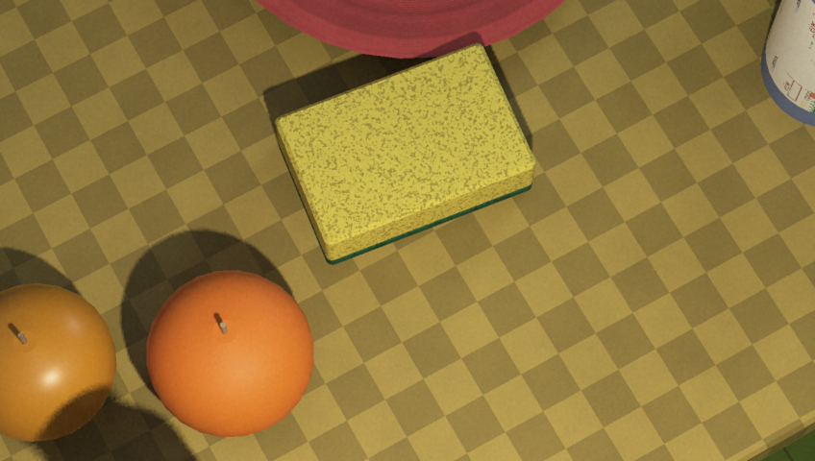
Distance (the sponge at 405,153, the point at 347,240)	5 centimetres
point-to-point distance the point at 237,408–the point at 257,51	20 centimetres
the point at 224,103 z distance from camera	103 centimetres
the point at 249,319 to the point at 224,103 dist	15 centimetres
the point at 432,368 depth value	99 centimetres
